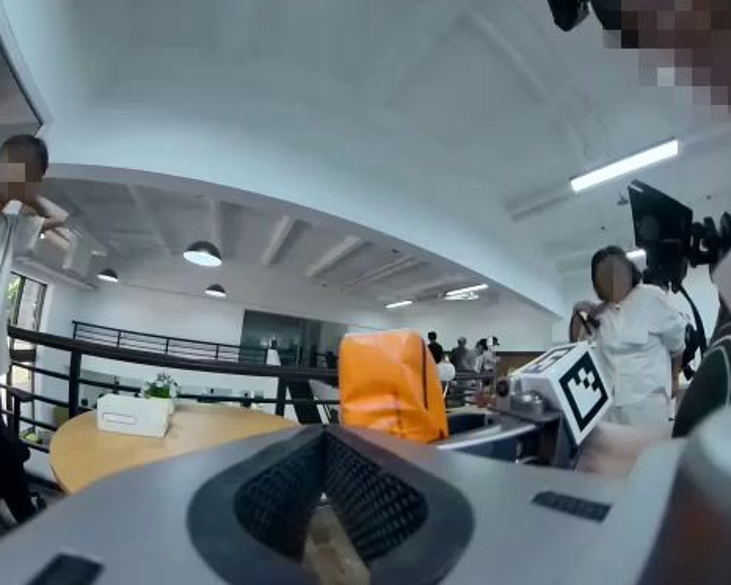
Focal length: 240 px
The estimated depth of the spot at pixel (145,143) from the camera is 0.90 meters.
Of the spot at pixel (192,323) and the packet at (392,385), the one sitting further away is the spot at pixel (192,323).
The spot at pixel (334,137) has a depth from the camera of 1.67 meters.
The estimated depth of the spot at pixel (411,98) from the camera is 1.75 meters.
In this image, the spot at pixel (195,281) is behind the spot at pixel (276,206) by roughly 3.24 meters.
The depth of the spot at pixel (294,312) is 5.55 meters.
